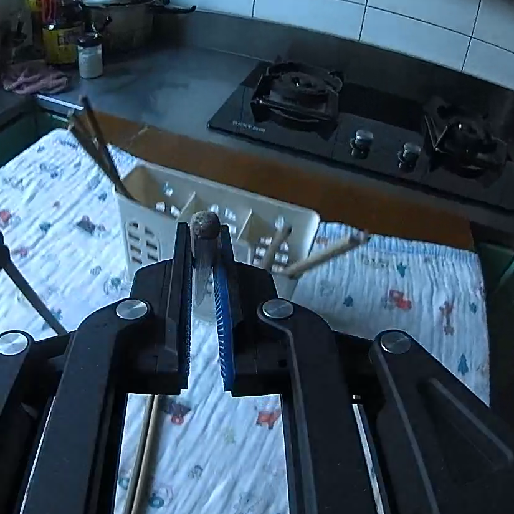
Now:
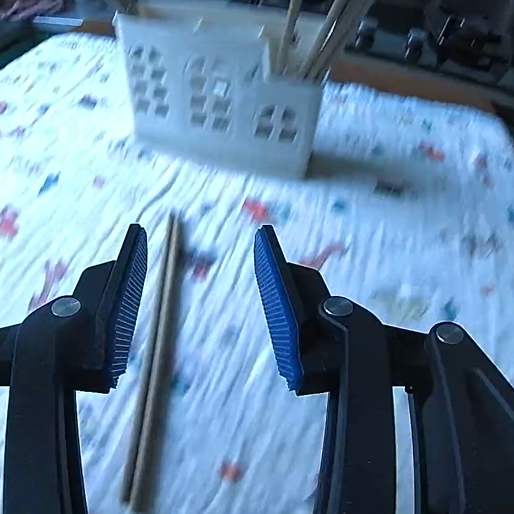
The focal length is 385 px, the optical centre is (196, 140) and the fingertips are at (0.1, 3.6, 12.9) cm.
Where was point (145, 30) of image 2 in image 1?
[140, 208]
